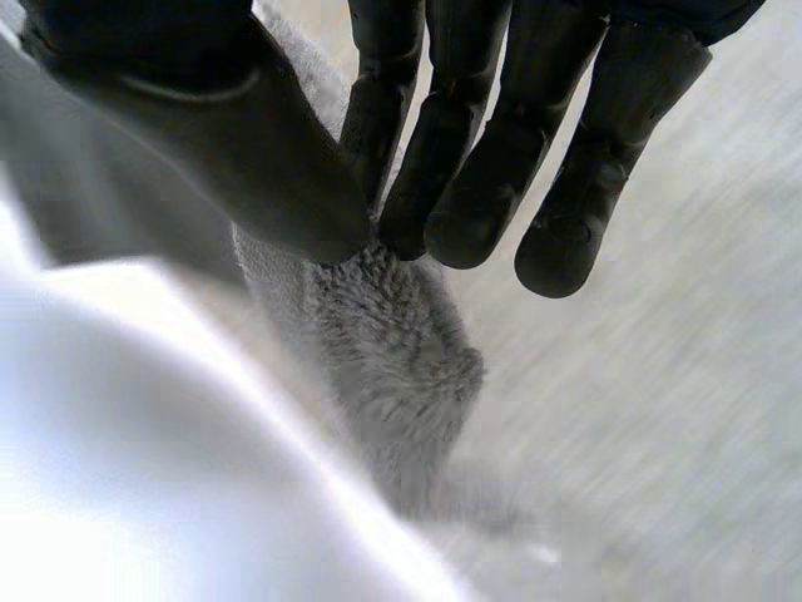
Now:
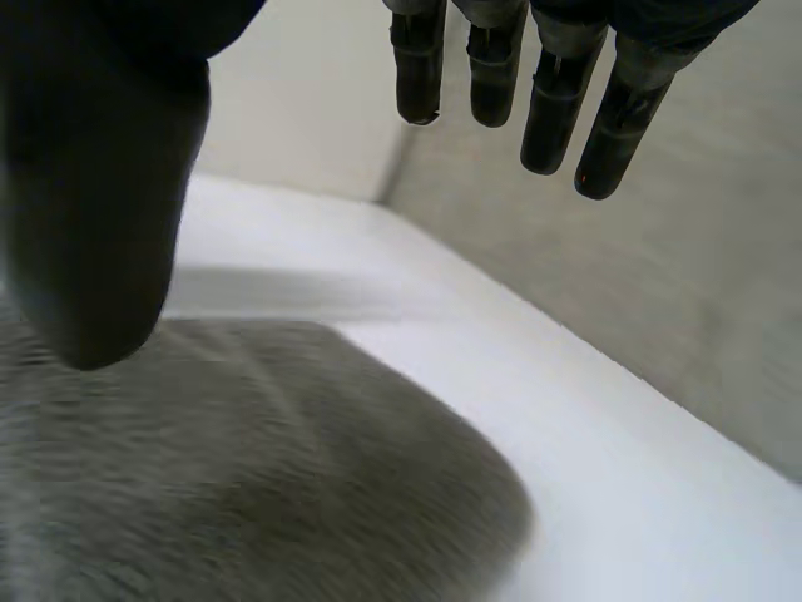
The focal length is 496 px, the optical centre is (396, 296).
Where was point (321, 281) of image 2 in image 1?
out of view
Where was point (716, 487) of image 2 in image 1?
[302, 520]
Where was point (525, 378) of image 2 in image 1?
[158, 420]
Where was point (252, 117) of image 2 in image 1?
out of view
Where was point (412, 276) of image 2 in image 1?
[91, 313]
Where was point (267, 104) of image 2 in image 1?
out of view
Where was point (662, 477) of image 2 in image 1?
[247, 512]
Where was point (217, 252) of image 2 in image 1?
out of view
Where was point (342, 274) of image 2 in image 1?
out of view
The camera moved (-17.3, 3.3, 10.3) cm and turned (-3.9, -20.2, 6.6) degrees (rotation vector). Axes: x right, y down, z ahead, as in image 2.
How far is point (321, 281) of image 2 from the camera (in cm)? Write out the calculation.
Same point in image 1: out of view, so can't triangulate
Depth ≈ 51.3 cm
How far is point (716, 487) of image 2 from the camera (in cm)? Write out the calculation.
Same point in image 1: (302, 520)
Lens distortion: small
Corrected for the turn = (302, 520) rotated by (3.9, 20.2, -6.6) degrees = (503, 480)
Disparity in x = 503 − 716 = -213 px
Pixels from centre = 503 − 396 = 107 px
Depth = (focal length × move right − pixels from centre × move ahead) ÷ disparity = (496 × (-17.3) − 107 × 10.3) ÷ (-213) = (-8580.8 − 1102.1) ÷ (-213) = -9682.9 ÷ (-213) = 45.5 cm
